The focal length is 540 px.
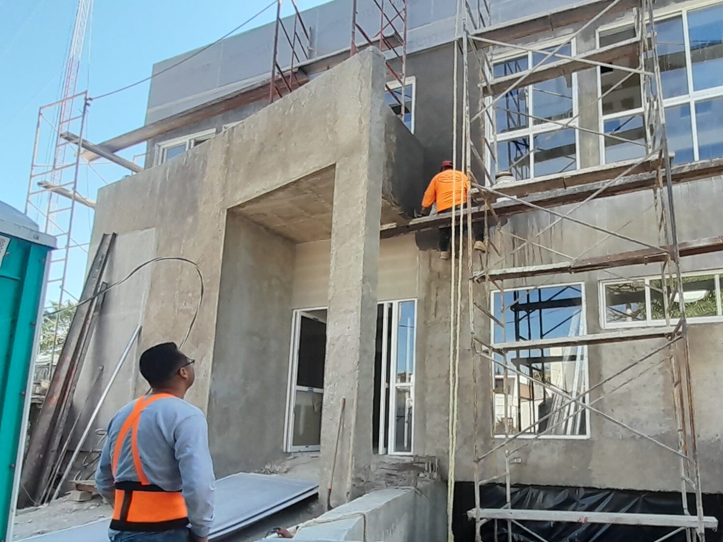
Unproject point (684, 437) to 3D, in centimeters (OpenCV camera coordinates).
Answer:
(309, 158, 452)

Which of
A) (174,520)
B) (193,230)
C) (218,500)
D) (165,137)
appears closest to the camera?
(174,520)

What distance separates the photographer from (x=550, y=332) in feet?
20.8

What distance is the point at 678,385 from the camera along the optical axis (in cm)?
446

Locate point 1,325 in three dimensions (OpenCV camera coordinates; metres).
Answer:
(-1.24, 0.21, 2.15)

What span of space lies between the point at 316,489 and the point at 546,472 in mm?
2626

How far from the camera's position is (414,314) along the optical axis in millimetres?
7373

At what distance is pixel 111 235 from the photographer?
32.5 ft

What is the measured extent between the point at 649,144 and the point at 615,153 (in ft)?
4.46

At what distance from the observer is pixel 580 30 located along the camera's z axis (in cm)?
573

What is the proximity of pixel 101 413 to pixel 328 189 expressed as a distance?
4.79 metres

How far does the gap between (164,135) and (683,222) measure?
32.1 ft

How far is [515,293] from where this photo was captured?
22.1 ft

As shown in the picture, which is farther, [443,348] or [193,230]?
[193,230]

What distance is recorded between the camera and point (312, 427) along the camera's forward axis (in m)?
8.58

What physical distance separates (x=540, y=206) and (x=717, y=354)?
2532mm

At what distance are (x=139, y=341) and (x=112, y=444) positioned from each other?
616cm

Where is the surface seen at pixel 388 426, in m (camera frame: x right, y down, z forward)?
(0.39, 2.14, 7.17)

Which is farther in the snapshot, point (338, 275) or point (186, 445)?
point (338, 275)

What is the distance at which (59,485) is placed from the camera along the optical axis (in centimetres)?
817

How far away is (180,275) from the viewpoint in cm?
826

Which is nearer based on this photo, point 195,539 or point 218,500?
point 195,539

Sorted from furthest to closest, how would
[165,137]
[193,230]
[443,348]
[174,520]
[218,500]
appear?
[165,137]
[193,230]
[443,348]
[218,500]
[174,520]
